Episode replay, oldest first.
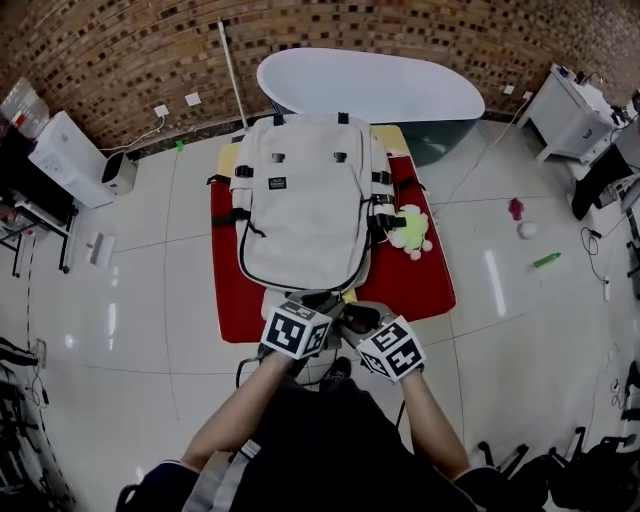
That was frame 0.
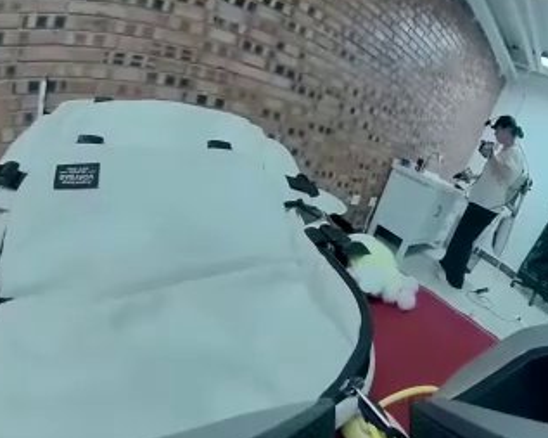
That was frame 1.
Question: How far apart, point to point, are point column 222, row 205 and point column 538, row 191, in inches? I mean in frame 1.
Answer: ~152.4 in

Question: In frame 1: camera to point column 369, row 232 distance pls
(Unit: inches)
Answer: 94.9 in from the camera.

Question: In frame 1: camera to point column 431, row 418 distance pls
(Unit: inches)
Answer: It's 2.6 in away.

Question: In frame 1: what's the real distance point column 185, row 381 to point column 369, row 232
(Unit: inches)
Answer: Looks like 97.5 in.

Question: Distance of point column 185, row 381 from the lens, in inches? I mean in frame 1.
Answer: About 5.0 in.

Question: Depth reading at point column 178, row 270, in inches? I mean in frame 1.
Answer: Close to 7.6 in.

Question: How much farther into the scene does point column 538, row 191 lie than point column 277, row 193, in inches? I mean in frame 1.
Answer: It's 76.4 in farther away.

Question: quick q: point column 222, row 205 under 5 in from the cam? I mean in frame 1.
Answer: Nope

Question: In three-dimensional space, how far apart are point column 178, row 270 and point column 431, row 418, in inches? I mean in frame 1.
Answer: My estimate is 7.1 in.

